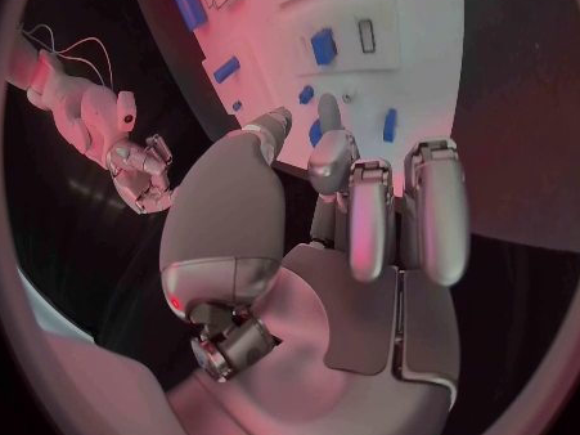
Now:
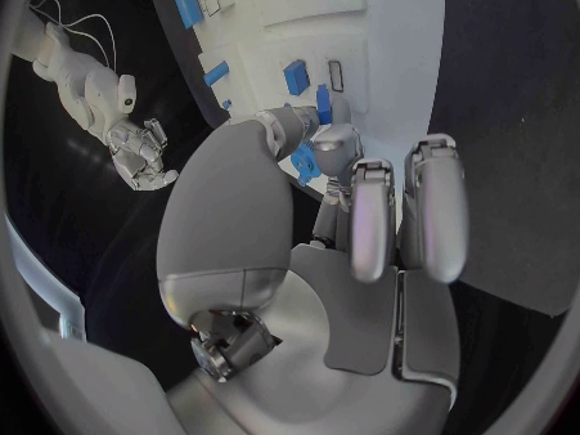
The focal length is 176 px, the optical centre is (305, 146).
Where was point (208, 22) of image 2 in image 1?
[215, 19]
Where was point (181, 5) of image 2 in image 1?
[185, 5]
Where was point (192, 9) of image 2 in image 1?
[195, 10]
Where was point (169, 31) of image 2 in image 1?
[166, 49]
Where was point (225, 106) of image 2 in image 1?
[235, 109]
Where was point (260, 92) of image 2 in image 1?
[276, 81]
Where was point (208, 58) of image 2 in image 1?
[214, 59]
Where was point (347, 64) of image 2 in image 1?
[379, 20]
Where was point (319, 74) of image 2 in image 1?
[348, 38]
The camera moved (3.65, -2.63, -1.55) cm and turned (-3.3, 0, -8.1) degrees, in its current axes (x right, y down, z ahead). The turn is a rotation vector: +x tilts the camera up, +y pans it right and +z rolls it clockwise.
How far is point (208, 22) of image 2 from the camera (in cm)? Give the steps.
Match in image 1: (215, 19)
Lens distortion: too large to triangulate
Estimated depth: about 22.5 cm
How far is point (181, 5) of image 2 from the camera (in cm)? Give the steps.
Match in image 1: (185, 5)
Lens distortion: too large to triangulate
Estimated depth: about 19.0 cm
